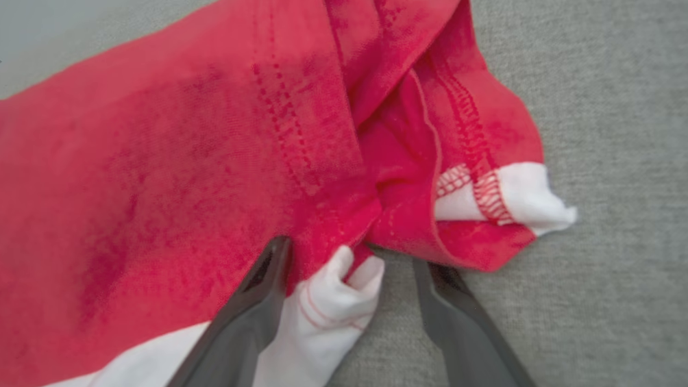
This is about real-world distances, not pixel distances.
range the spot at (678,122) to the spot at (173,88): 0.128 m.
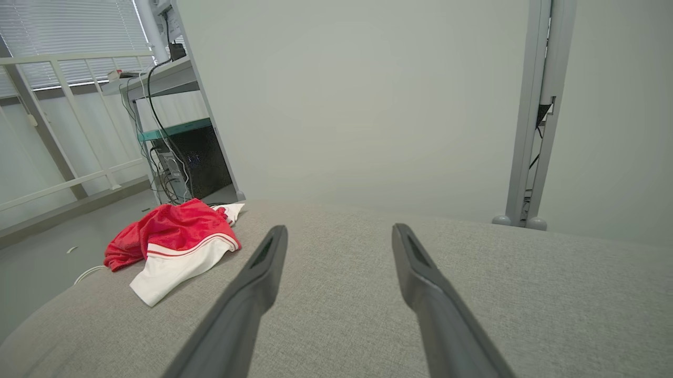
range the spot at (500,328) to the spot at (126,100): 1.776 m.
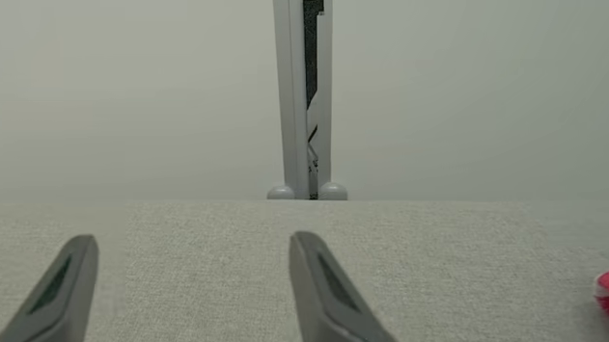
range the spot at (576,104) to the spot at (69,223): 0.584 m.
